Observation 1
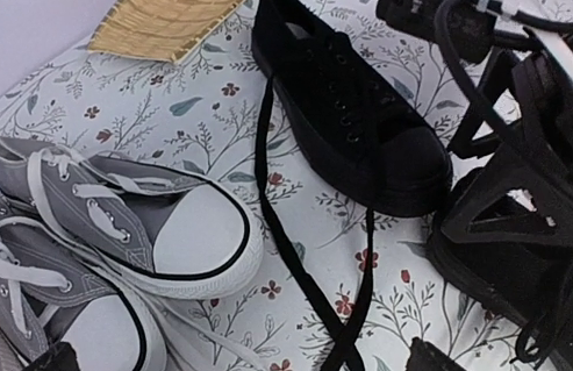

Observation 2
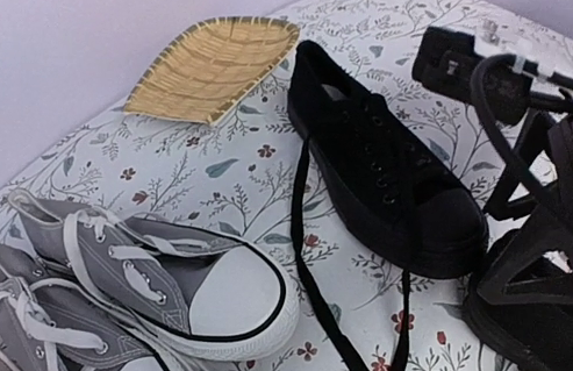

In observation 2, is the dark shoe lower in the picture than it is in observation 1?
yes

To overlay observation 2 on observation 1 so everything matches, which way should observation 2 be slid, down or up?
up

